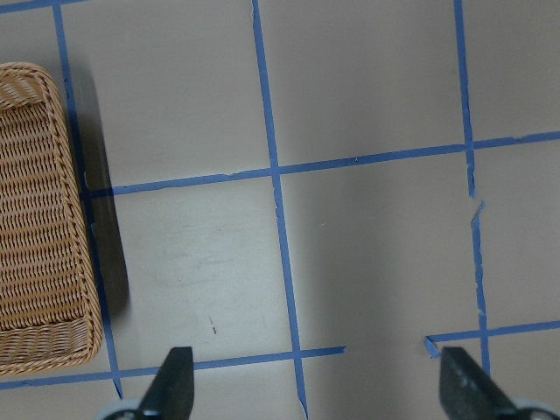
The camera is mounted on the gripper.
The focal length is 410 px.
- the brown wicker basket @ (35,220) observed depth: 50.0 cm
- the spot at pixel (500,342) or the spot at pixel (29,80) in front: the spot at pixel (29,80)
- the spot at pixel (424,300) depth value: 51.5 cm
